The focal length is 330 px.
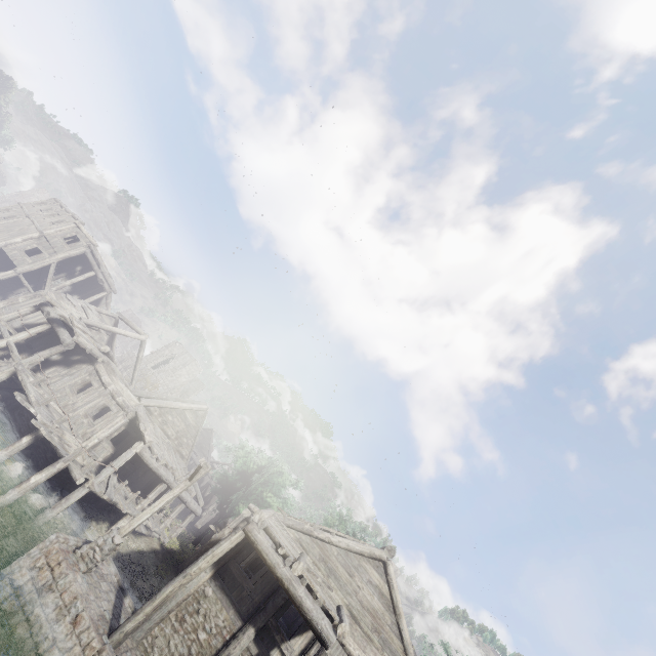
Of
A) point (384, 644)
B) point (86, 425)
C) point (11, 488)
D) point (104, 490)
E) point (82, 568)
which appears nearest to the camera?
point (82, 568)

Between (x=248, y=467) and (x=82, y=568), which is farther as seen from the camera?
(x=248, y=467)

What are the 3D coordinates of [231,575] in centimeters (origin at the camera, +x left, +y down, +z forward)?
(379, 969, 1284)

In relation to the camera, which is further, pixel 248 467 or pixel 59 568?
pixel 248 467

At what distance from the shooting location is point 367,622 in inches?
498

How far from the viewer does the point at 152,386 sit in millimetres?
35438

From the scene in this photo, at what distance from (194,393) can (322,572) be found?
33011 mm

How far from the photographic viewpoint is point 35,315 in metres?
22.5

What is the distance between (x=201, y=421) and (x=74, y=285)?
20482 mm

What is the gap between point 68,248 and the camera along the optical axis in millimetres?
28000

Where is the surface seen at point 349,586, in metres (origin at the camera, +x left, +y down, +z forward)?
(-0.85, 10.42, 13.20)

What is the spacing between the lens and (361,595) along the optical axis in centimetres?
1308

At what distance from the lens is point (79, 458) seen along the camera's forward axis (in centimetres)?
1535

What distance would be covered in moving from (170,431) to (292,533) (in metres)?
11.3

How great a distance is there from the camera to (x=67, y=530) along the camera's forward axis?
1496 cm

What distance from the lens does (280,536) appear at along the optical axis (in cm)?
1257

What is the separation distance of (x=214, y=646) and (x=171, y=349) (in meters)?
33.7

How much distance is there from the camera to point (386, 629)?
12.6 m

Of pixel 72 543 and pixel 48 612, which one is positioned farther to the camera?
pixel 72 543

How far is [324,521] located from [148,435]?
21.7 metres

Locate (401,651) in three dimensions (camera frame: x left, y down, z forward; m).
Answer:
(-2.74, 12.08, 12.25)

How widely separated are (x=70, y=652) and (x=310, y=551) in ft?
26.0

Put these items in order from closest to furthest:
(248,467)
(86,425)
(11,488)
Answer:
(11,488) → (86,425) → (248,467)
